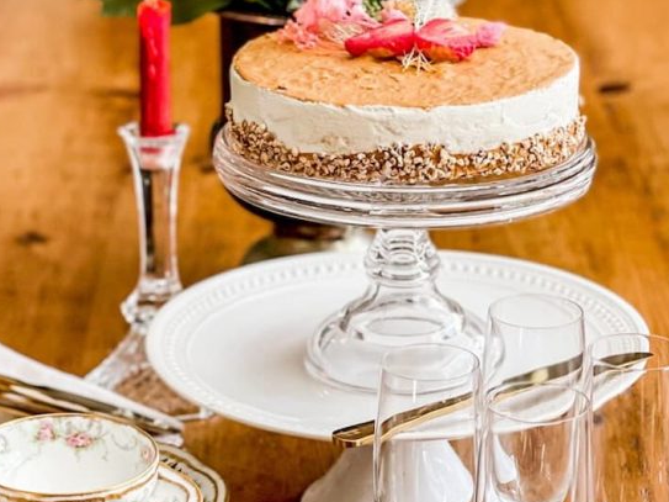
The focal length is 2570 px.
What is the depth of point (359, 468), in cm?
158.7
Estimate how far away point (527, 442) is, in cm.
130.0
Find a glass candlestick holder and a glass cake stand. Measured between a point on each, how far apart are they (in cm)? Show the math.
Glass candlestick holder: at (152, 264), depth ≈ 180.7 cm
Glass cake stand: at (396, 248), depth ≈ 163.9 cm
Difference in the image plane ≈ 16.5 cm
Depth difference = 180.7 - 163.9 = 16.8 cm
Total distance = √(difference in the image plane² + depth difference²) = √(16.5² + 16.8²) = 23.5 cm
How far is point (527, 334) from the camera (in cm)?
138.3
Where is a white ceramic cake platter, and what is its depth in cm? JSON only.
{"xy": [277, 380], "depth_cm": 161.7}
